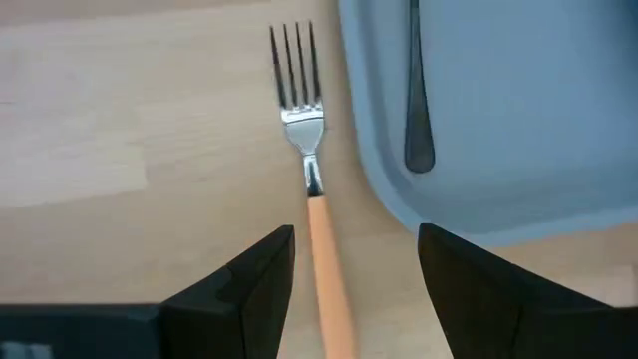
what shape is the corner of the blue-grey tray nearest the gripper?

the corner is rounded.

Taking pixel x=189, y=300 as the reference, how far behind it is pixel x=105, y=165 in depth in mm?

97

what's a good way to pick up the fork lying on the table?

close the gripper across the narrow handle and lift it gently, keeping clear of the pointed end.

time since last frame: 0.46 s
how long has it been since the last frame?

it's been 0.46 s since the last frame.

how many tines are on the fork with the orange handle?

it has four tines.

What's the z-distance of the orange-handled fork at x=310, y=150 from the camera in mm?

166

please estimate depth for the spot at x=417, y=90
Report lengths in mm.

167

